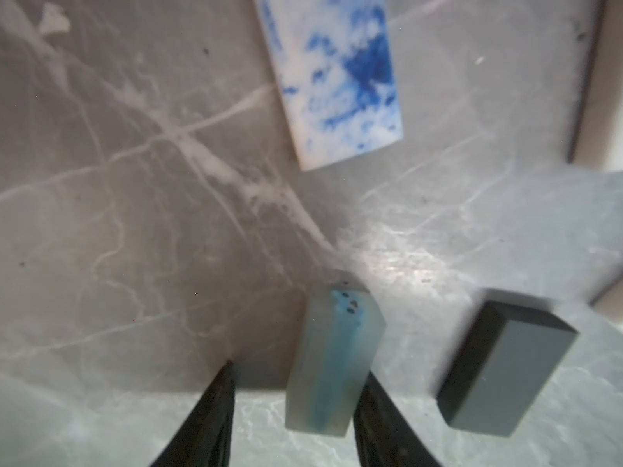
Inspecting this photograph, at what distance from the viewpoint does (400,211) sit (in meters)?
0.077

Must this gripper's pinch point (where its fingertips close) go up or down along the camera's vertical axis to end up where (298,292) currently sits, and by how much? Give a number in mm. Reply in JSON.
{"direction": "up", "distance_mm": 31}

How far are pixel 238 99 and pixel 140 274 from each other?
0.058m

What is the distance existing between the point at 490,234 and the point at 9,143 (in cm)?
13.6

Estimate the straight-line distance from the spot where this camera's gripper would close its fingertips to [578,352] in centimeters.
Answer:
10.2

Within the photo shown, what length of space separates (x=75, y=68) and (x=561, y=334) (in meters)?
0.149

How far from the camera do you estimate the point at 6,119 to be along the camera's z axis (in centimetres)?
6.2

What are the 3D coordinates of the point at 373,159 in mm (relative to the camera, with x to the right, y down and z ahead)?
(17, -19, 72)

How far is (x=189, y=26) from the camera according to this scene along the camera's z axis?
58mm

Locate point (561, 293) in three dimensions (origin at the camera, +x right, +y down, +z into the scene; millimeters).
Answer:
(81, 18, 91)

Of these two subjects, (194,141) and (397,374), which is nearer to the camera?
(194,141)

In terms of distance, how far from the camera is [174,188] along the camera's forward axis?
0.232 feet

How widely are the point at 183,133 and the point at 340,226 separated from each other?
49mm

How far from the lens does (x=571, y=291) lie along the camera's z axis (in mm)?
91

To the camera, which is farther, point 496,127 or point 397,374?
point 397,374

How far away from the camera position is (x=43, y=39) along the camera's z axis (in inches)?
2.23

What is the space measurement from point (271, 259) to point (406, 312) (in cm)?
4.8

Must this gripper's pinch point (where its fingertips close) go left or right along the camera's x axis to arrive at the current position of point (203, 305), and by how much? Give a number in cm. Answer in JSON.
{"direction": "left", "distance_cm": 3.0}

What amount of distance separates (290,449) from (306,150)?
11.5 cm

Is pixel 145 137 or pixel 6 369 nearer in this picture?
pixel 145 137

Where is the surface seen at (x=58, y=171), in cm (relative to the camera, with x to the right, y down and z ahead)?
(-6.9, -1.6, 6.7)

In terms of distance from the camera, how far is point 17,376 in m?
0.090

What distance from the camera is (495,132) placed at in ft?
0.234

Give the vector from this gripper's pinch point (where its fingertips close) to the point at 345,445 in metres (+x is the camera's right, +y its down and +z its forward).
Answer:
(0.020, 0.034, 0.016)

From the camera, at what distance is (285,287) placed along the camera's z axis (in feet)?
0.275
